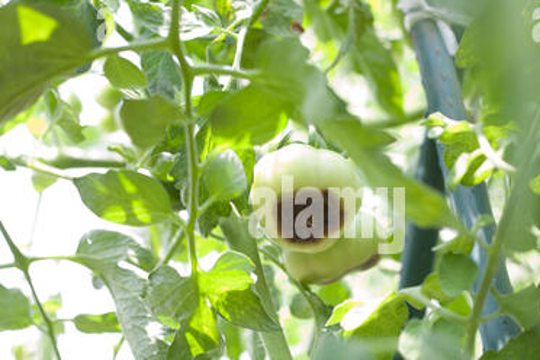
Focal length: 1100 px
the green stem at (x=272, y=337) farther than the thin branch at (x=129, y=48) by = 19.0 cm
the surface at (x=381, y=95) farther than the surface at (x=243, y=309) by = 14.4 cm
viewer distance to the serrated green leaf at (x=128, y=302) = 63.4 cm
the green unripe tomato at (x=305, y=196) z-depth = 65.9 cm
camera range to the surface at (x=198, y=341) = 58.3 cm
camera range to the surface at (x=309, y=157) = 64.2 cm
